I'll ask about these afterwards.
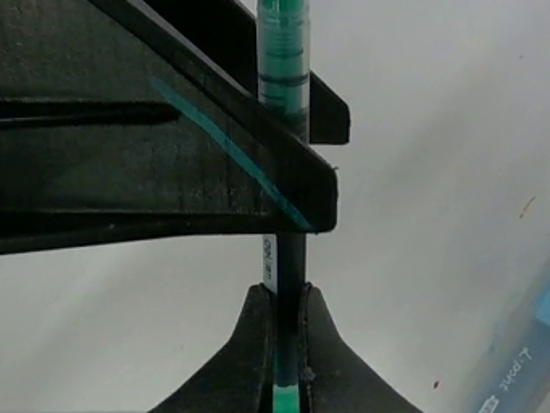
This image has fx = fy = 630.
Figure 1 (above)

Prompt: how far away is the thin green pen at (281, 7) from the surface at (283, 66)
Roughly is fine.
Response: about 0.01m

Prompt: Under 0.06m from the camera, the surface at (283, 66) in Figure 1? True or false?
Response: false

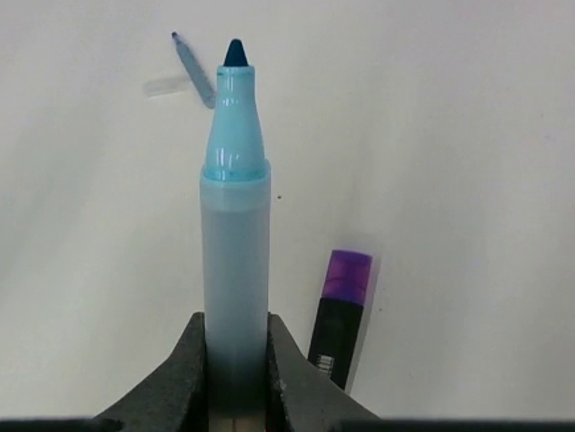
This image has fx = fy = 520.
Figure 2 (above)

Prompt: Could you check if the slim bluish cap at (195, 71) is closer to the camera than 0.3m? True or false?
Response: false

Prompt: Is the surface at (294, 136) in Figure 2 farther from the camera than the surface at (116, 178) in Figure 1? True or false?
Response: true

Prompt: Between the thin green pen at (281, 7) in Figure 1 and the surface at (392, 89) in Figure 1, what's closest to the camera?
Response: the thin green pen at (281, 7) in Figure 1

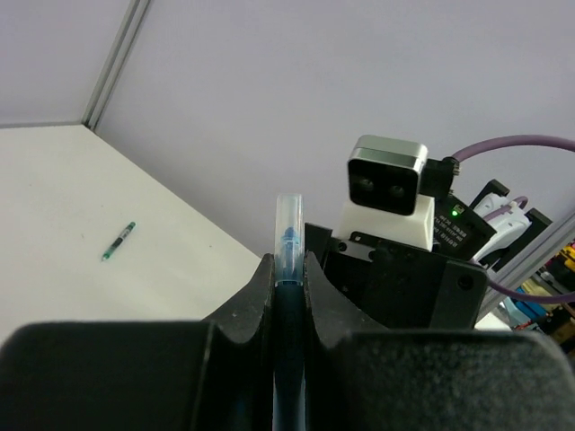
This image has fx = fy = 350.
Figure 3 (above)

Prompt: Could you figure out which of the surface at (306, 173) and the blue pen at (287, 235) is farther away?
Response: the surface at (306, 173)

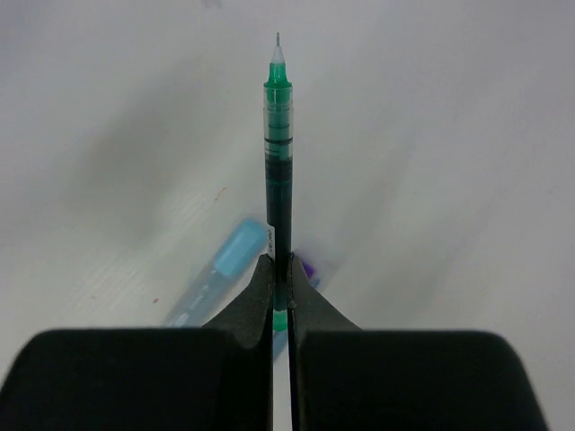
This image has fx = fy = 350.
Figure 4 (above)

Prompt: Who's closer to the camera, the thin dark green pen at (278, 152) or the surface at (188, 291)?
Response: the thin dark green pen at (278, 152)

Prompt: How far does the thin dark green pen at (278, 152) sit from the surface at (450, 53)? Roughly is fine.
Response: about 0.26m

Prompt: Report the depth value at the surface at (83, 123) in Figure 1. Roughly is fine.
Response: about 0.12m

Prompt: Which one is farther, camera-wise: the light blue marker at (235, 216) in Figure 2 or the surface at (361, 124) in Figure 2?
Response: the surface at (361, 124) in Figure 2

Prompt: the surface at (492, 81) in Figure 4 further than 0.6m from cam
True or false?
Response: false

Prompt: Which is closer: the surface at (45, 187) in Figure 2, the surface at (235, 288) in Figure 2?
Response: the surface at (235, 288) in Figure 2

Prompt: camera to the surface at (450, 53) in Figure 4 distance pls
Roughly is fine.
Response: about 0.30m

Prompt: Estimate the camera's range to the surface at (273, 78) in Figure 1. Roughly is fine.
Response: about 0.12m

